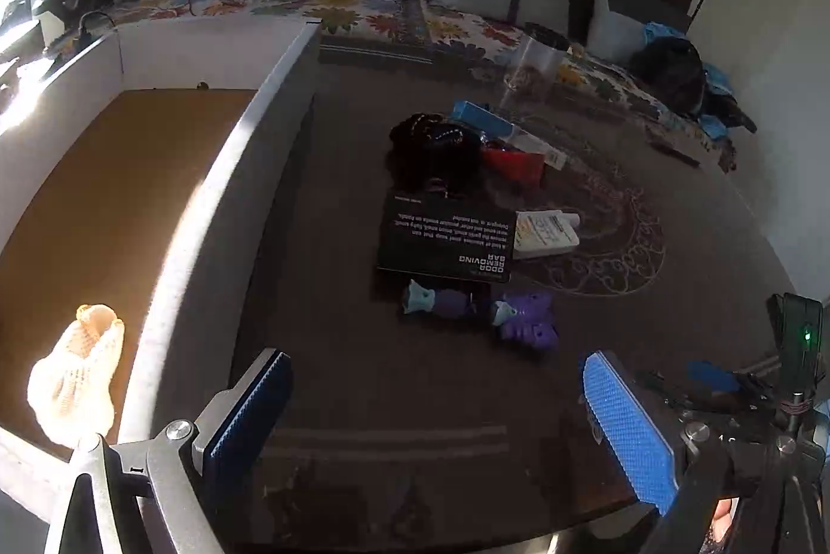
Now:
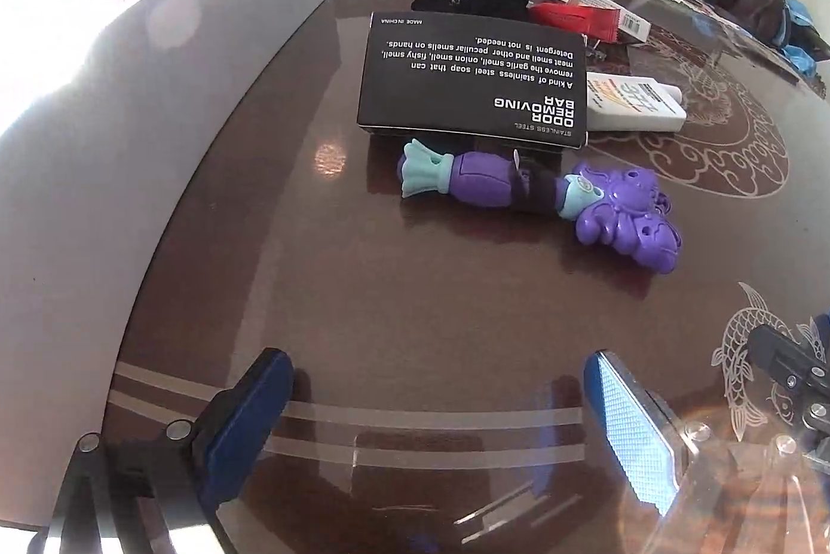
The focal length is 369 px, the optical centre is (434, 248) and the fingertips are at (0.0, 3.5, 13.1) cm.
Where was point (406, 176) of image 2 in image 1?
[410, 305]
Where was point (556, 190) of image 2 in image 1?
[490, 310]
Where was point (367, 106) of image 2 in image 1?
[383, 257]
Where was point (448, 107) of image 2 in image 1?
[432, 261]
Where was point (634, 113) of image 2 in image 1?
[542, 246]
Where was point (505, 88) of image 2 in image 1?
[466, 249]
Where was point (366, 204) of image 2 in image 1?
[372, 307]
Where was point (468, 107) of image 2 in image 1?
[443, 261]
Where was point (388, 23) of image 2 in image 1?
[399, 200]
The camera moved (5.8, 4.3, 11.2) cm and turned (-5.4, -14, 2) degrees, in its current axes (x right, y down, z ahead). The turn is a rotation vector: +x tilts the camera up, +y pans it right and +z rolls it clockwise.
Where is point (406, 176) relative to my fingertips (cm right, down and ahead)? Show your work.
Match in image 1: (410, 305)
Lens distortion: small
Without the rotation = (410, 305) rotated by (5.4, 14, -2) degrees = (502, 269)
Shift in x = 502 - 406 = 96 px
Pixels from centre = 502 - 434 = 68 px
Depth = (focal length · move right - pixels from centre · move ahead) / shift = (369 · 5.8 - 68 · 11.2) / 96 = (2140.2 - 761.6) / 96 = 1378.6 / 96 = 14.4 cm
Right of the camera = (x - centre x) · depth / focal length = (406 - 434) · 14.4 / 369 = -1.1 cm
Down from the camera = (y - centre y) · depth / focal length = (176 - 248) · 14.4 / 369 = -2.8 cm
Offset = (right, down, depth) - fingertips = (-1.1, -2.8, 14.4) - (0.0, 3.5, 13.1) = (-1.1, -6.3, 1.3) cm
Would closing now pinch that exact spot? no
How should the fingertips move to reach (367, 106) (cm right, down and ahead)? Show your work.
Match in image 1: (383, 257)
Lens distortion: too large to triangulate
Depth ≈ 15.1 cm
Right of the camera ≈ -2.9 cm
Down from the camera ≈ -6.2 cm
Offset = (right, down, depth) - fingertips = (-2.9, -6.2, 15.1) - (0.0, 3.5, 13.1) = (-2.9, -9.7, 2.0) cm
Would closing now pinch that exact spot? no
